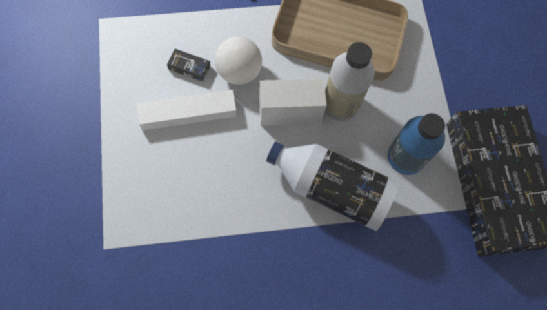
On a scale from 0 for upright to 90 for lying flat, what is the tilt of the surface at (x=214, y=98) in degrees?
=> 90
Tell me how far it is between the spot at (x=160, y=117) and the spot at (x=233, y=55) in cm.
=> 13.0
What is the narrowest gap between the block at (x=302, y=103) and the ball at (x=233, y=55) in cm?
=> 2.1
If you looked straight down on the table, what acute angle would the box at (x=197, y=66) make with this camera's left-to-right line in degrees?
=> 20
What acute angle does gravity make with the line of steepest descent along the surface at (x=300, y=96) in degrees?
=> 90
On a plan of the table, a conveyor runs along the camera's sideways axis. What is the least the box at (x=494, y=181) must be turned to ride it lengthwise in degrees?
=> 83
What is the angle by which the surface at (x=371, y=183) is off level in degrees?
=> 13
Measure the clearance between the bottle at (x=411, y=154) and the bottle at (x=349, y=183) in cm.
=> 2.9
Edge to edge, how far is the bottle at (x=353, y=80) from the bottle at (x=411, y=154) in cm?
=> 6.5
